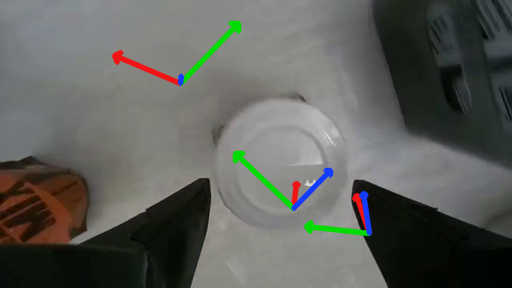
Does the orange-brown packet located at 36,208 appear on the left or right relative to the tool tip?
Left.
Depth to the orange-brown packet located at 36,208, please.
6 inches.
